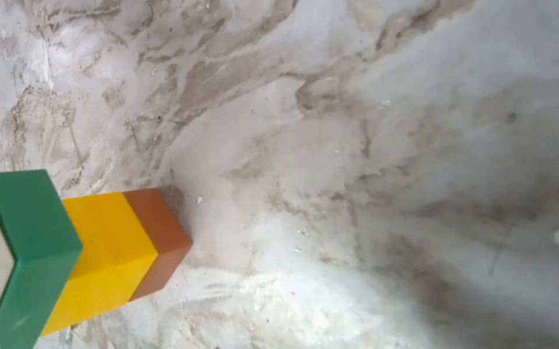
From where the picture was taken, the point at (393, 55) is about 11.7 cm away.
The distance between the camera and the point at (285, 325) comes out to 14.1 cm.
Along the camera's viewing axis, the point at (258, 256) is 14.6 cm out.
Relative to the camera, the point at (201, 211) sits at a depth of 15.9 cm.
